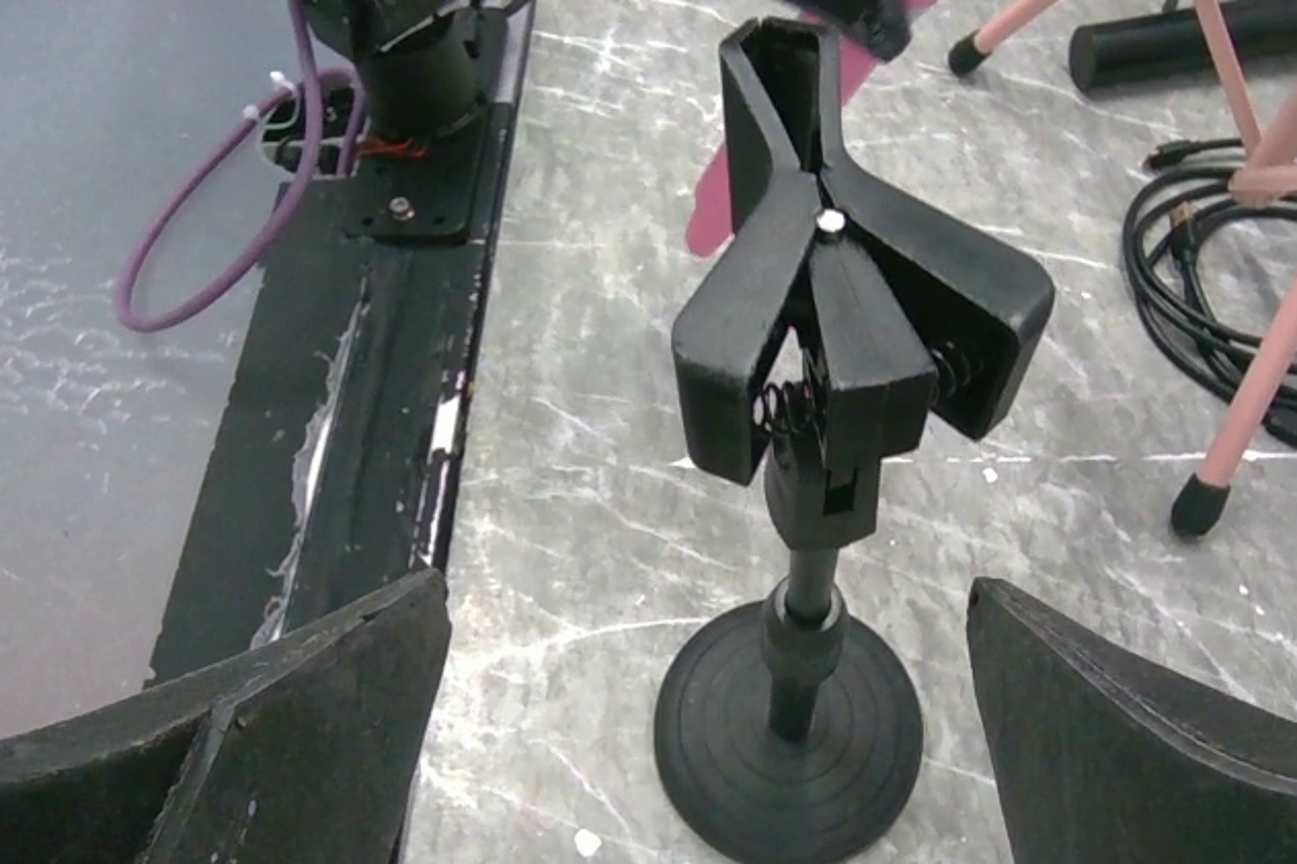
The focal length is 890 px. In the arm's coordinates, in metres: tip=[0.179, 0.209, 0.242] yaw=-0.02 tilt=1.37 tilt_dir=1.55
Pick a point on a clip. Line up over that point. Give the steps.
Clip: pixel (856, 339)
Spot straight below the gripper: (726, 811)
Offset right in the picture ≈ 0.022 m
Offset up in the picture ≈ 0.015 m
Picture right, in the arm's axes = (cos(yaw), sin(yaw)) = (cos(-0.02), sin(-0.02)) = (1.000, -0.020)
Picture up, in the arm's axes = (-sin(yaw), cos(yaw)) = (0.020, 1.000)
Move = offset right · picture right + offset up · picture up = 0.022 · (1.000, -0.020) + 0.015 · (0.020, 1.000) = (0.022, 0.015) m
Target = tip + move = (0.179, 0.209) + (0.022, 0.015) = (0.201, 0.224) m
Distance to move = √(0.022² + 0.015²) = 0.027 m
Lined up to begin with (within 0.02 m)? 0.027 ≥ 0.02, so no
